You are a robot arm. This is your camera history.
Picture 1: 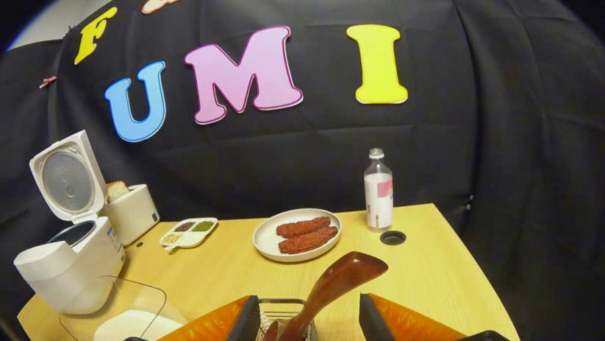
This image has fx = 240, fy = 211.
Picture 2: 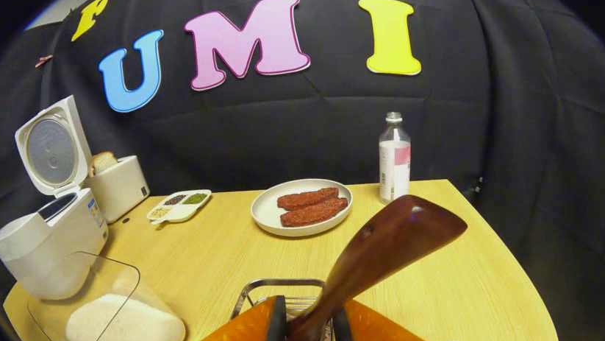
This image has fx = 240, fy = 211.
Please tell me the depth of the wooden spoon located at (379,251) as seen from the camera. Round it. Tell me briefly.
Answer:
That's 8 cm.
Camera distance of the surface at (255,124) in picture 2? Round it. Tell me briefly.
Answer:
Roughly 65 cm from the viewpoint.
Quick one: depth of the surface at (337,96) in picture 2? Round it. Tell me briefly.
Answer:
The depth is 60 cm.
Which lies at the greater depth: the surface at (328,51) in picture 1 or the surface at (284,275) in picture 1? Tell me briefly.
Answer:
I think the surface at (328,51) in picture 1.
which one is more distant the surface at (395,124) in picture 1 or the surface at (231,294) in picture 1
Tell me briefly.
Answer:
I'd go with the surface at (395,124) in picture 1.
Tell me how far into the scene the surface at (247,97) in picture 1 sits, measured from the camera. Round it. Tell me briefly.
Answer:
Its depth is about 67 cm.
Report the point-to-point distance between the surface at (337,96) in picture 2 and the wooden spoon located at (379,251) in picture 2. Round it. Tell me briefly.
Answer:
About 59 cm.
